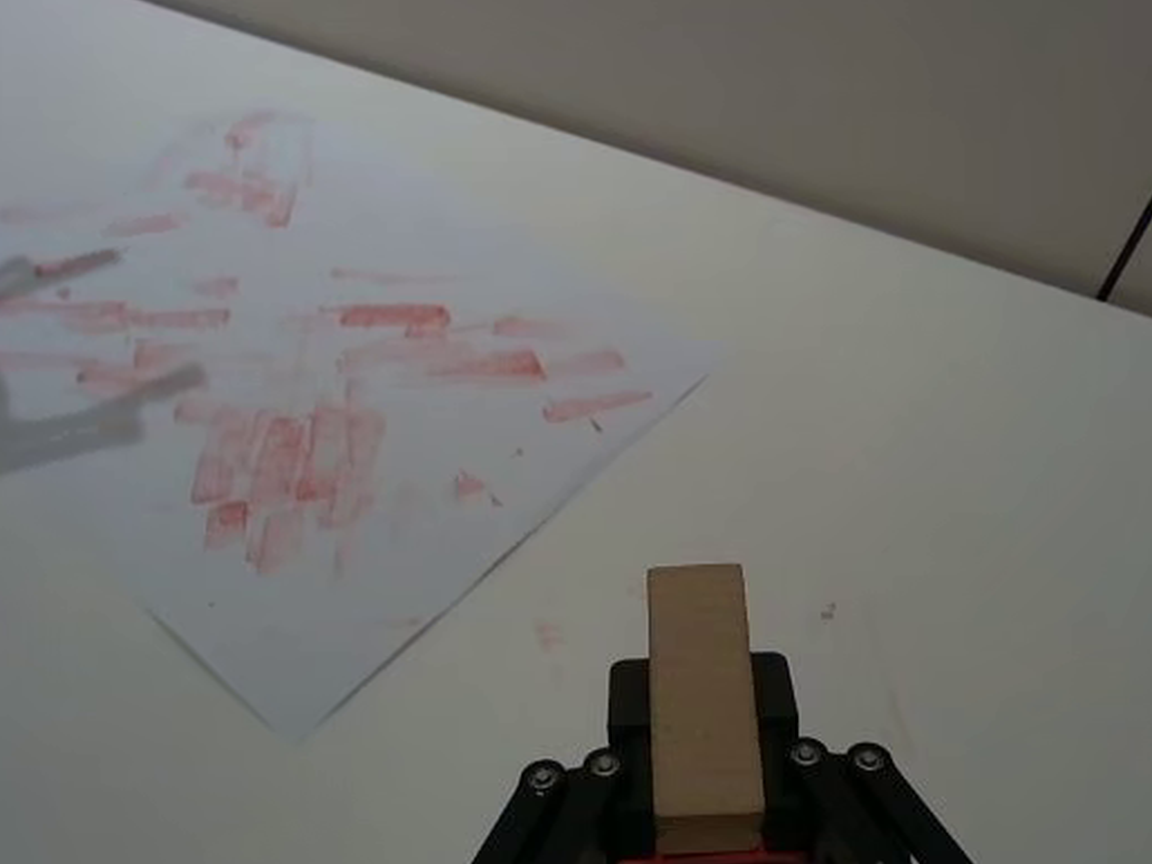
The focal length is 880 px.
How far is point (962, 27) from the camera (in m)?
0.357
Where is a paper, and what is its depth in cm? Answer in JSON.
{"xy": [300, 401], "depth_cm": 32.5}
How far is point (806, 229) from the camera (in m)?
0.414
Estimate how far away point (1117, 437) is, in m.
0.349
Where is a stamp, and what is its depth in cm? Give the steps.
Position in the image: (701, 708)
Edge pixels: (696, 564), (711, 850)
Apparent size = √((711 - 696)² + (850 - 564)²) = 286 px
True size ≈ 4.9 cm
Depth = focal length · true size / apparent size = 880 · 4.9 / 286 = 15.1 cm
